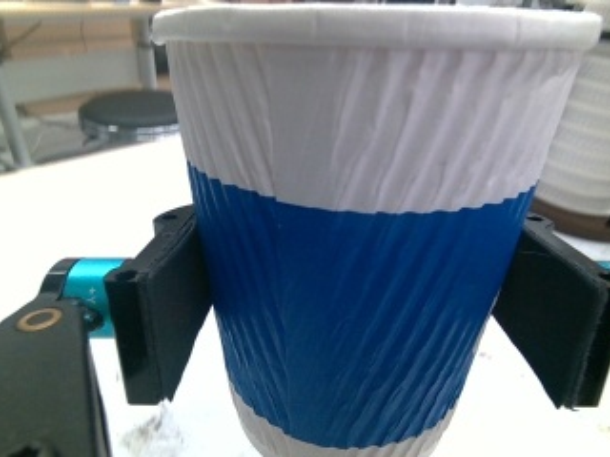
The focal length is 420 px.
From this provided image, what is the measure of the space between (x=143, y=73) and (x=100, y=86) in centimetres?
18.8

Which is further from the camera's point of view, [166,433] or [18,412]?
[166,433]

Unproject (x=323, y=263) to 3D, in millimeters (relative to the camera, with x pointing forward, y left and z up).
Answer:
(62, -3, -5)

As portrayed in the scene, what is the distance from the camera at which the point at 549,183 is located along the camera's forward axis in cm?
29.9

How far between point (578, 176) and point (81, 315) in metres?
0.317

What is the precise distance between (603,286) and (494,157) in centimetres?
3.0

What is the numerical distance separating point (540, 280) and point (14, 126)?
177.3cm

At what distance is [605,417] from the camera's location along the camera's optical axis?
167 mm

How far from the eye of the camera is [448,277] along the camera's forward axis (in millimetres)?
64

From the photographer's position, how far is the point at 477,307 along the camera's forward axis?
0.239 ft

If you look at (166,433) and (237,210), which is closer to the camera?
(237,210)

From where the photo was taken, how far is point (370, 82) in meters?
0.048

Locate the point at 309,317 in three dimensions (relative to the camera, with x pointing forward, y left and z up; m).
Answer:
(0.067, -0.001, -0.014)

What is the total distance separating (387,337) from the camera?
6.8cm

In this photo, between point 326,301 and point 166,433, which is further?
point 166,433

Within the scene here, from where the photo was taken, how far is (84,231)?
10.06 inches

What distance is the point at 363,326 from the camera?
0.218 ft

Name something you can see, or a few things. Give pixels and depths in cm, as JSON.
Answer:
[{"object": "cup", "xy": [363, 286], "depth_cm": 6.3}]
